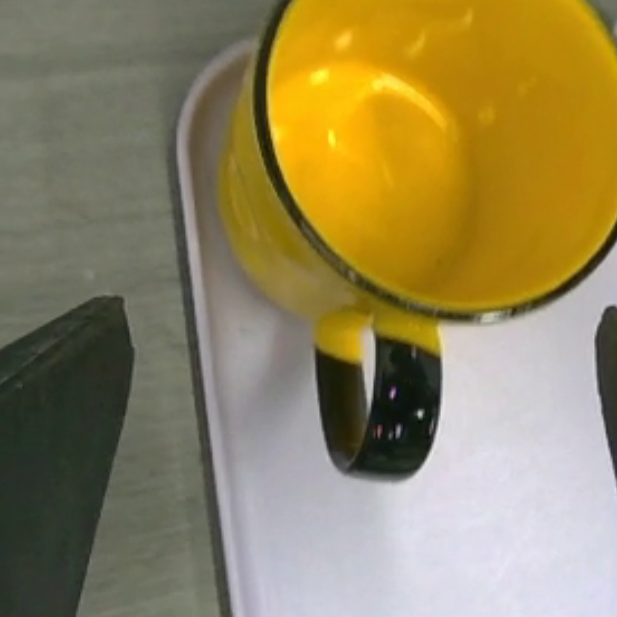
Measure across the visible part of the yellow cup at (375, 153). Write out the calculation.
Physical span ≈ 7.8 cm
Endpoints: (258, 50), (544, 303)
Span in the image = √((544 - 258)² + (303 - 50)²) = 382 px
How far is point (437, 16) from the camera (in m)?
0.216
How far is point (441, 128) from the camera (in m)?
0.252
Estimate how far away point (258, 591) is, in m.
0.236
